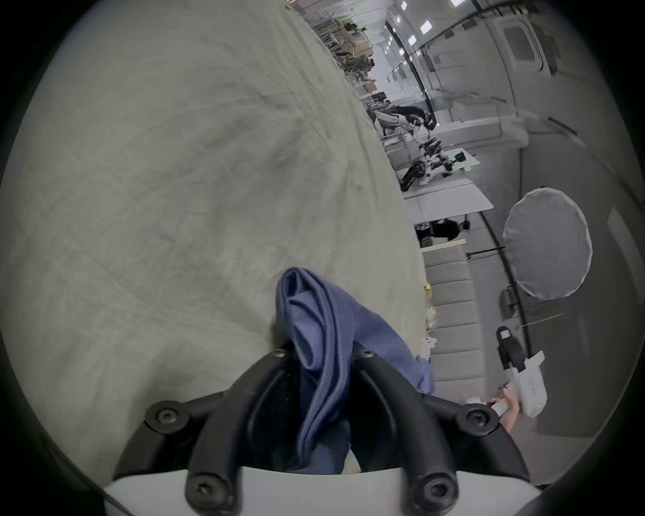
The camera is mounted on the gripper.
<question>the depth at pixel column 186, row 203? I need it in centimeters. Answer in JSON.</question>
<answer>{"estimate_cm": 7}</answer>
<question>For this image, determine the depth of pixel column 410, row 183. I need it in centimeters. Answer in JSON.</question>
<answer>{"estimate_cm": 266}</answer>
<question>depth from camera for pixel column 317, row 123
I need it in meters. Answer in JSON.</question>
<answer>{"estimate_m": 0.20}</answer>
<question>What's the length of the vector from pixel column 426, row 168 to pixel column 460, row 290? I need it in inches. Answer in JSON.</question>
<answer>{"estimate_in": 79}</answer>
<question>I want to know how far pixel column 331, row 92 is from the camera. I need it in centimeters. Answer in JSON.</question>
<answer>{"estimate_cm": 29}</answer>
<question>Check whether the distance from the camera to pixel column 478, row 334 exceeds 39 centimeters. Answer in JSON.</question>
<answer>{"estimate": true}</answer>
